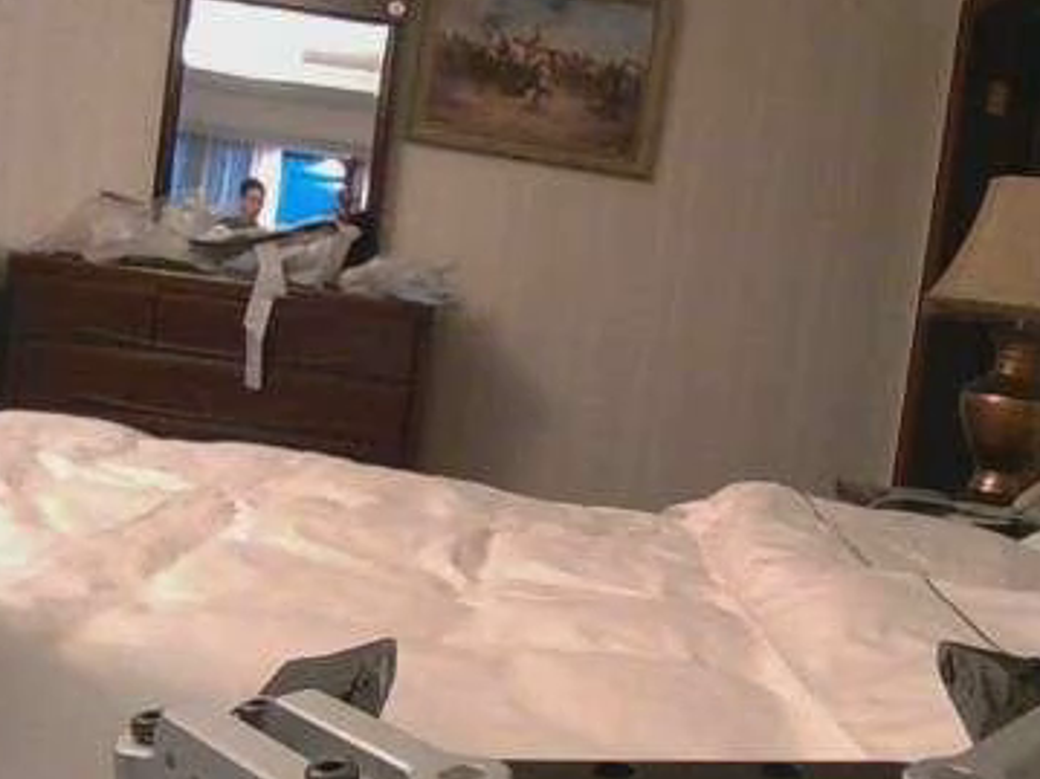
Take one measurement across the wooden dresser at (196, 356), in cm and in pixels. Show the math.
True size ≈ 114.4 cm
Endpoints: (9, 331), (420, 386)
Size in the image = √((420 - 9)² + (386 - 331)²) = 415 px
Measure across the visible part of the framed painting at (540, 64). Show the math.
True size ≈ 80.3 cm
Endpoints: (421, 44), (664, 86)
Size in the image = √((664 - 421)² + (86 - 44)²) = 247 px
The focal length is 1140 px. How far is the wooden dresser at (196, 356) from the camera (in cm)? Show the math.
Distance = focal length × true size / size in the image = 1140 × 114.4 / 415 = 314.3 cm
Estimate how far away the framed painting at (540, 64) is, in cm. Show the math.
Distance = focal length × true size / size in the image = 1140 × 80.3 / 247 = 370.6 cm
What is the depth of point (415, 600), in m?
1.044
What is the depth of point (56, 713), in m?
0.690
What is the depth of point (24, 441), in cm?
156.6
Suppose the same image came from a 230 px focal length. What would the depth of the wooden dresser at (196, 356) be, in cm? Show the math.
Distance = focal length × true size / size in the image = 230 × 114.4 / 415 = 63.4 cm
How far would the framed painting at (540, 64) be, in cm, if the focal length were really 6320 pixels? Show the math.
Distance = focal length × true size / size in the image = 6320 × 80.3 / 247 = 2054.6 cm
